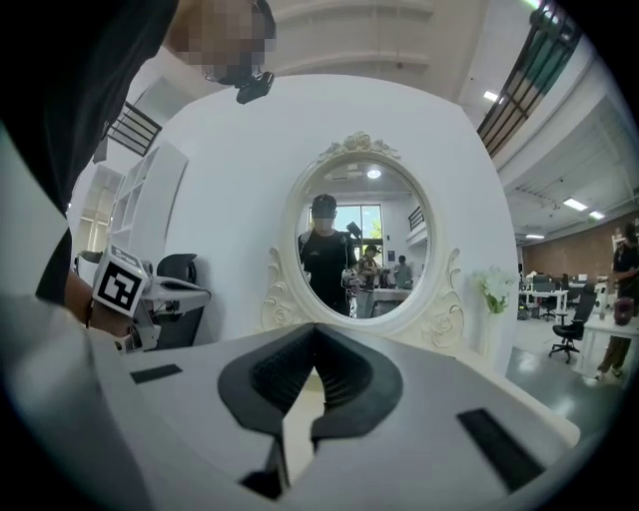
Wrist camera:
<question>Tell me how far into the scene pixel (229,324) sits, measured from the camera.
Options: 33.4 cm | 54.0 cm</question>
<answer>54.0 cm</answer>
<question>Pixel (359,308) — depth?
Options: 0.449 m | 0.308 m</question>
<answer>0.449 m</answer>
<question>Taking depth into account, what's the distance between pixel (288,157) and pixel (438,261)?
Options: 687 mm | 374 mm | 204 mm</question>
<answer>687 mm</answer>
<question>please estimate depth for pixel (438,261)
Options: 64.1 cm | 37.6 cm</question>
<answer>37.6 cm</answer>
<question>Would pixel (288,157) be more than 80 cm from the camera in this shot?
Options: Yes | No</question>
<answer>No</answer>
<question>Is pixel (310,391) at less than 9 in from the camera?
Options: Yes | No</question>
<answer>No</answer>
